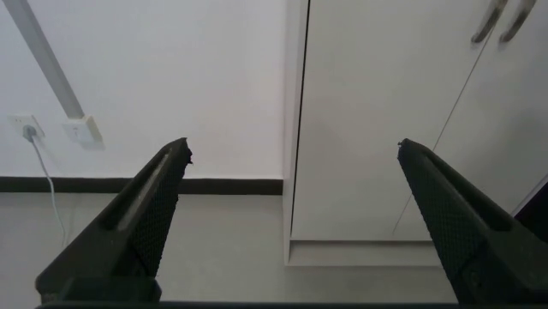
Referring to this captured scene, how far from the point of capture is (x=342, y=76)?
39.4 centimetres

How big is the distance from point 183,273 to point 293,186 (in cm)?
42.8

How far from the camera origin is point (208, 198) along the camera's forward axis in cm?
90.0

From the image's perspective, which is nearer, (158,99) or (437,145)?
(437,145)

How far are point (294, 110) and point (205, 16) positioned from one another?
1.084ft

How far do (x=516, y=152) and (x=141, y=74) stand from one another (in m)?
0.791

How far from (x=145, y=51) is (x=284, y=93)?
0.336 meters

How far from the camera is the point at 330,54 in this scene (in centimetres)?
37.2

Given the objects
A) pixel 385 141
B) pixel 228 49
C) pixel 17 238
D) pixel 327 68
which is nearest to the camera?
pixel 327 68

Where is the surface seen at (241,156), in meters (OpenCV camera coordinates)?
(-0.088, -0.005, 0.824)

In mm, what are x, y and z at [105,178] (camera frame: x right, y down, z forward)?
(-513, 64, 867)

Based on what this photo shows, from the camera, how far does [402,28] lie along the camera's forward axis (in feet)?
1.162

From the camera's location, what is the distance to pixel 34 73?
665mm

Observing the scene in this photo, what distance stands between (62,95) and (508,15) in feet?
2.895

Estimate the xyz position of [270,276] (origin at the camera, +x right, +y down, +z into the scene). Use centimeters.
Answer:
(-0.2, 31.5, 74.2)

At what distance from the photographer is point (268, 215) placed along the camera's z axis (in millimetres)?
862

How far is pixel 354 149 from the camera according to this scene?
0.481 meters

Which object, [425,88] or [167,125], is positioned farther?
[167,125]

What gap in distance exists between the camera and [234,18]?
0.593 metres

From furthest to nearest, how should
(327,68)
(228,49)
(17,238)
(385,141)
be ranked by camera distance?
(17,238), (228,49), (385,141), (327,68)

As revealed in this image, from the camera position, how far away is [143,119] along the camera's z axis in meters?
0.746

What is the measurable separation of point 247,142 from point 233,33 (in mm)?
291
